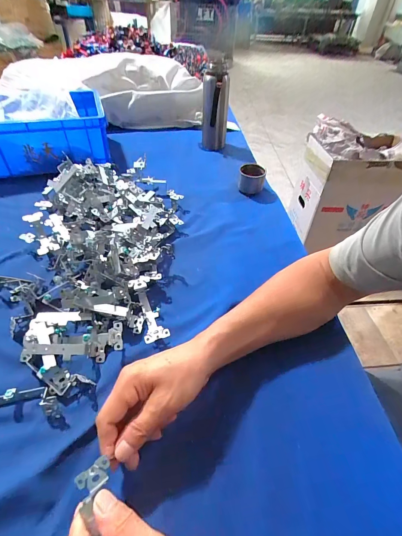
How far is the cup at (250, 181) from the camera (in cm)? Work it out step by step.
Opposite edges: (251, 163), (251, 196)
Physical size: about 8.1 cm
Apparent size = 196 - 163 = 33 px
Focal length: about 280 px
Depth = focal length * physical size / apparent size = 280 * 8.1 / 33 = 68.7 cm
